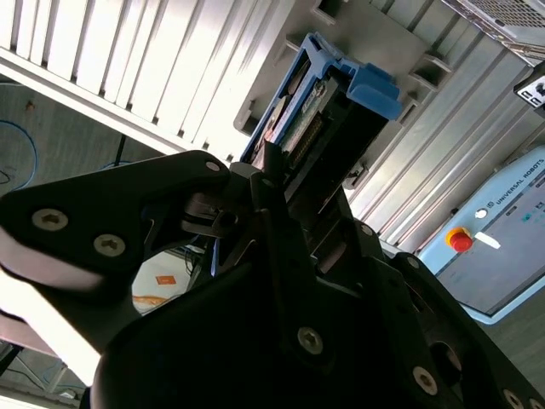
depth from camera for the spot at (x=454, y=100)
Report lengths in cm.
Around 45cm.
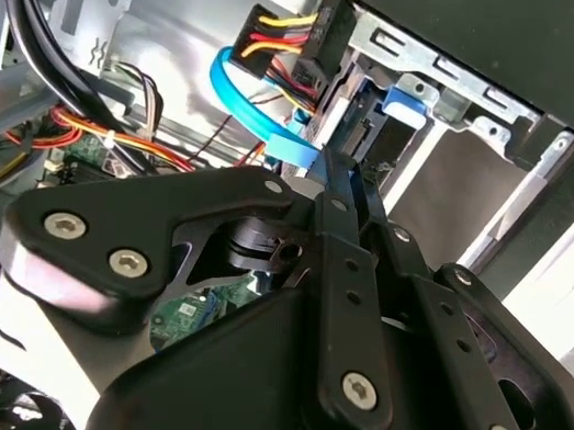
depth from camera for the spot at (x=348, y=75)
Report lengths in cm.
Around 19cm.
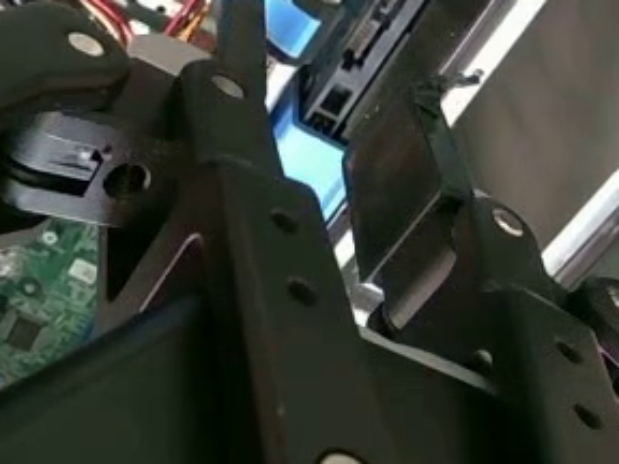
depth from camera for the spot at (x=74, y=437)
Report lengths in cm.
Around 7cm.
